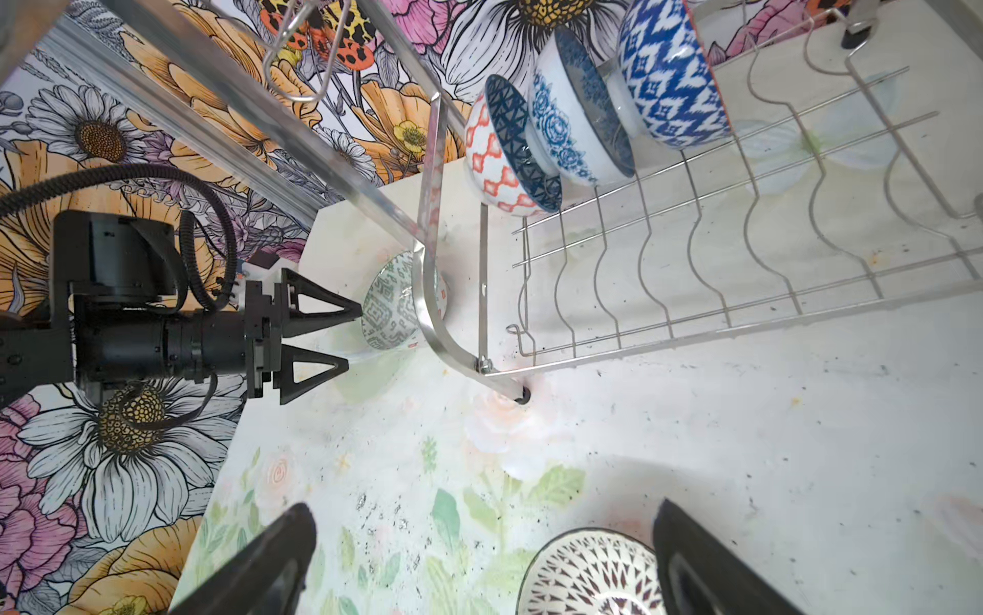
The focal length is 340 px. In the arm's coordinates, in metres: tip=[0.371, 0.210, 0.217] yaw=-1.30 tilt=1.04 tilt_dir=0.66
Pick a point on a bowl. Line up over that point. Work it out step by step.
Bowl: at (513, 184)
Going straight down, the gripper lands at: (631, 510)
Error right in the picture ≈ -0.024 m
Error up in the picture ≈ 0.213 m
Picture right, in the arm's axes = (cos(yaw), sin(yaw)) = (cos(-1.30), sin(-1.30)) = (0.267, -0.964)
Picture up, in the arm's axes = (-sin(yaw), cos(yaw)) = (0.964, 0.267)
Move = error right × picture right + error up × picture up = -0.024 × (0.267, -0.964) + 0.213 × (0.964, 0.267) = (0.199, 0.080) m
Target = tip + move = (0.371, 0.210) + (0.199, 0.080) = (0.570, 0.290) m
Length of the move = √(0.199² + 0.080²) = 0.214 m
Lined up already (within 0.02 m)? 0.214 ≥ 0.02, so no
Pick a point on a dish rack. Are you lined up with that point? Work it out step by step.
Dish rack: at (561, 338)
Going straight down, the gripper lands at: (631, 510)
Error right in the picture ≈ -0.038 m
Error up in the picture ≈ 0.137 m
Picture right, in the arm's axes = (cos(yaw), sin(yaw)) = (cos(-1.30), sin(-1.30)) = (0.267, -0.964)
Picture up, in the arm's axes = (-sin(yaw), cos(yaw)) = (0.964, 0.267)
Move = error right × picture right + error up × picture up = -0.038 × (0.267, -0.964) + 0.137 × (0.964, 0.267) = (0.122, 0.073) m
Target = tip + move = (0.371, 0.210) + (0.122, 0.073) = (0.493, 0.283) m
Length of the move = √(0.122² + 0.073²) = 0.142 m
Lined up (within 0.02 m)? 0.142 ≥ 0.02, so no
